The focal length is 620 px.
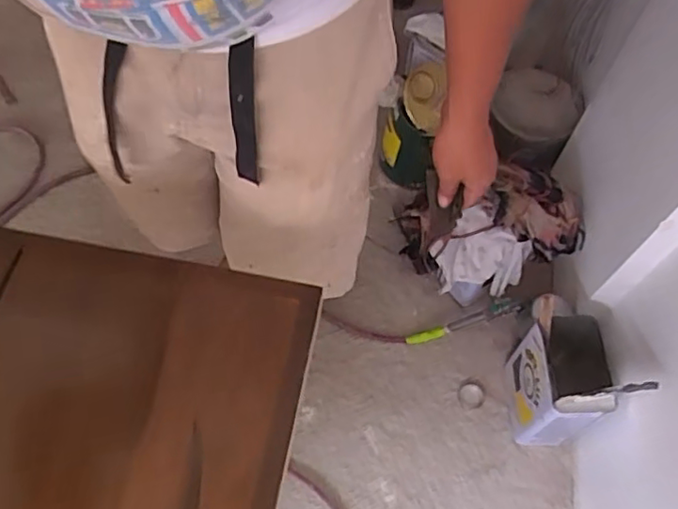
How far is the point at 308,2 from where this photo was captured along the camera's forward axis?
1.622 ft

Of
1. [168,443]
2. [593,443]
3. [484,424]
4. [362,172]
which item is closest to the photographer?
[168,443]

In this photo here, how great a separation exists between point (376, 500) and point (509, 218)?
1.889ft

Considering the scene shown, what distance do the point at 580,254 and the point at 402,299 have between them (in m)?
0.381

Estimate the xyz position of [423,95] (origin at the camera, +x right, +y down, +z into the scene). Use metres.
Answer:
(0.178, -0.335, 1.298)

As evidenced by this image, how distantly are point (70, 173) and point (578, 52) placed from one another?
117.5cm

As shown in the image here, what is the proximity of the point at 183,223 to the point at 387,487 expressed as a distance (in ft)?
2.084

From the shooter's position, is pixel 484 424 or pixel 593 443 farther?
pixel 484 424

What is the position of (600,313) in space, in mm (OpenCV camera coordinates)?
(457, 103, 1077)

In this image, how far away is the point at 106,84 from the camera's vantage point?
589mm

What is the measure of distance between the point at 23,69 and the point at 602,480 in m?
1.547

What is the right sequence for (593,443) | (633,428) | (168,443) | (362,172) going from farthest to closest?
(593,443), (633,428), (362,172), (168,443)

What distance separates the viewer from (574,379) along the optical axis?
1106 millimetres

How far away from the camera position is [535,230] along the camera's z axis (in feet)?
3.635

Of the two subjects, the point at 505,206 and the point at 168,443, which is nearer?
the point at 168,443

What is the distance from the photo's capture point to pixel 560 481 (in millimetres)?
1164

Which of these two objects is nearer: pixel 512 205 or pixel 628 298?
pixel 628 298

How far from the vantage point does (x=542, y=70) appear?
1.500 metres

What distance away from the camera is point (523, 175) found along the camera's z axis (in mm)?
1151

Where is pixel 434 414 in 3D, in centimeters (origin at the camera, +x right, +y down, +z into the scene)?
(19.1, 31.9, 122.6)

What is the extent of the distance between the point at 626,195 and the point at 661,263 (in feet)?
0.449

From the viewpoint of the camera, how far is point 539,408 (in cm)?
104.2

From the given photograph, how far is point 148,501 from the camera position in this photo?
52.6cm
